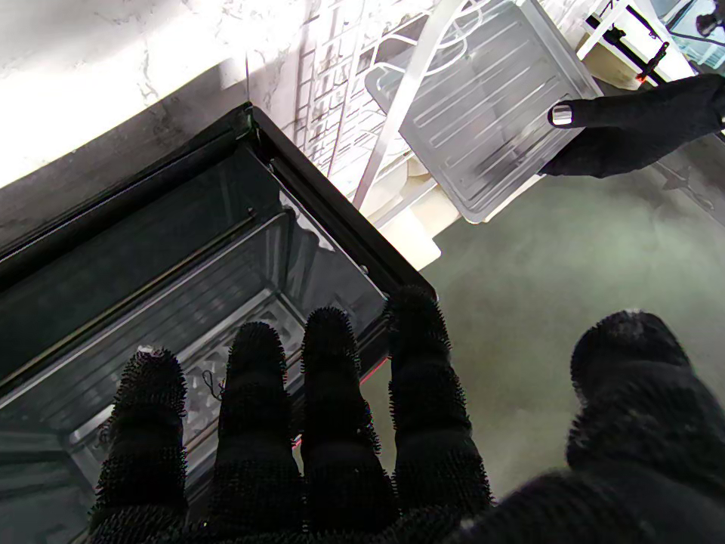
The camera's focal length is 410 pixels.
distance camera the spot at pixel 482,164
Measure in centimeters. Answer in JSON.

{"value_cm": 38.1}

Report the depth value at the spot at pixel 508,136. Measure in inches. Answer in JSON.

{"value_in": 15.7}

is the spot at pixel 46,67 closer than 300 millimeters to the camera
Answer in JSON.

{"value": true}

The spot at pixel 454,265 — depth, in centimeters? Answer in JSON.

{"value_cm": 81.9}

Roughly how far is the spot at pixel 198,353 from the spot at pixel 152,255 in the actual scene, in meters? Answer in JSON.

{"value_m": 0.121}

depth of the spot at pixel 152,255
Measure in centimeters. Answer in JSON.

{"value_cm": 29.4}

